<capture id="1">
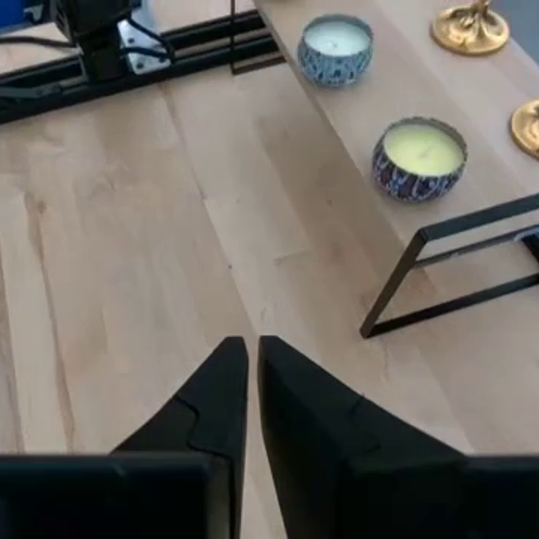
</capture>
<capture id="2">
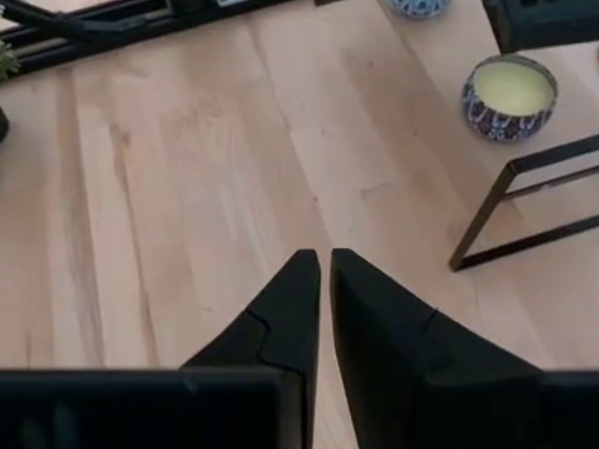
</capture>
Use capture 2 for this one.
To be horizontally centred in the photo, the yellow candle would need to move left.
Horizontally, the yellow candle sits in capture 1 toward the right.
